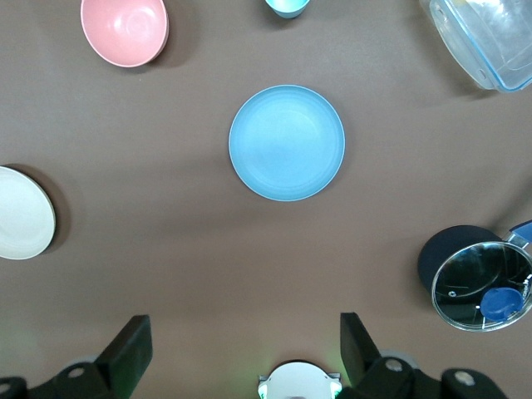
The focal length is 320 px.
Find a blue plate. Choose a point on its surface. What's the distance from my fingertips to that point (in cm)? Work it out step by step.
Where the fingertips would meet: at (246, 317), depth ≈ 16.4 cm
Blue plate: at (287, 139), depth ≈ 56.4 cm
Ahead = object depth − fingertip depth = 56.4 − 16.4 = 40.0 cm
Right of the fingertips ≈ 4.4 cm
Down from the fingertips ≈ -16.8 cm
Distance = √(ahead² + right² + down²) = √(40.0² + 4.4² + (-16.8)²) = 43.6 cm
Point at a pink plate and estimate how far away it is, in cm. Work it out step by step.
Pixel: (126, 31)
Opposite edges: (85, 33), (167, 33)
Size in pixels = 167 − 85 = 82 px
True size ≈ 13.4 cm
Depth = focal length × true size / size in pixels = 320 × 13.4 / 82 = 52.3 cm
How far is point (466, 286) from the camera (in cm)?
55.5
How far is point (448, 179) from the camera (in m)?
0.560
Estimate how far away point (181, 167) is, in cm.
59.8
